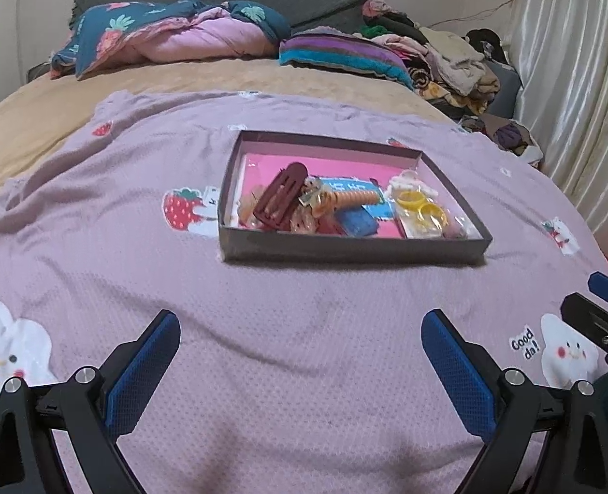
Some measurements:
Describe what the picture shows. A shallow open box with a pink interior and assorted small items sits on a lilac bedspread, with pillows and a pile of clothes behind it and blue-padded black gripper fingers in the foreground.
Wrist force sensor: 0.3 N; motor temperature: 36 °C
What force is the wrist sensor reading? The wrist force sensor reads 0.3 N.
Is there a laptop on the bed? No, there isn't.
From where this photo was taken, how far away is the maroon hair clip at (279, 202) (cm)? 29.0 centimeters
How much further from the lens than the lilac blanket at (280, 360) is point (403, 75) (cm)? 93.6 centimeters
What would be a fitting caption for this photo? A shallow box of small accessories waits on a bed in front of a robot's grippers.
